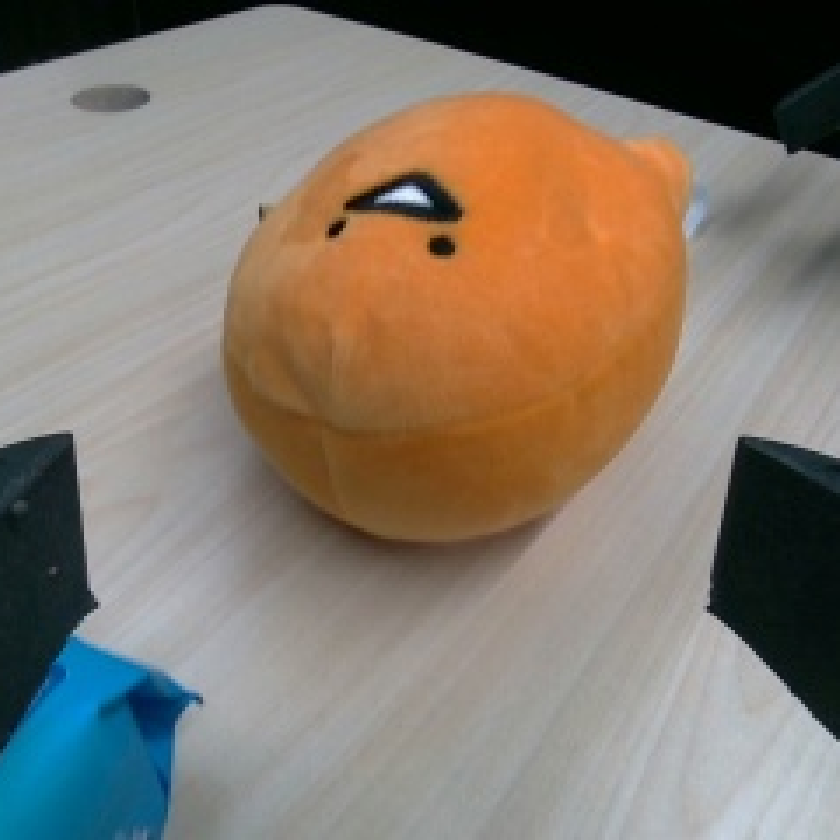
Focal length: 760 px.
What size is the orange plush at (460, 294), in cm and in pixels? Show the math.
Actual size ≈ 12.0 cm
Edge pixels: (384, 537), (523, 96)
Size in the image = √((523 − 384)² + (537 − 96)²) = 462 px
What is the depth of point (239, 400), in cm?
19.7
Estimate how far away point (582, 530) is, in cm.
23.6
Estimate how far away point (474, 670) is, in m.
0.20
